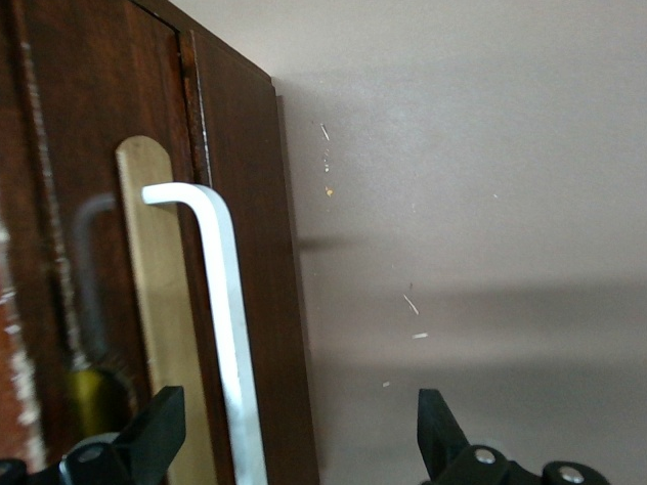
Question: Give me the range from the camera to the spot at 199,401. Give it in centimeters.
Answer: approx. 17.6 centimeters

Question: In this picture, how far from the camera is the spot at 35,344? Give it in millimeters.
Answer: approx. 117 millimeters

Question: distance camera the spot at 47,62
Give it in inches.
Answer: approx. 4.9 inches

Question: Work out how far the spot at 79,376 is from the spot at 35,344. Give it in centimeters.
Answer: approx. 1.8 centimeters

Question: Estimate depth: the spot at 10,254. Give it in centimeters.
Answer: approx. 11.3 centimeters

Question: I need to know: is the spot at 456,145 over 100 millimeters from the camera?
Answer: yes

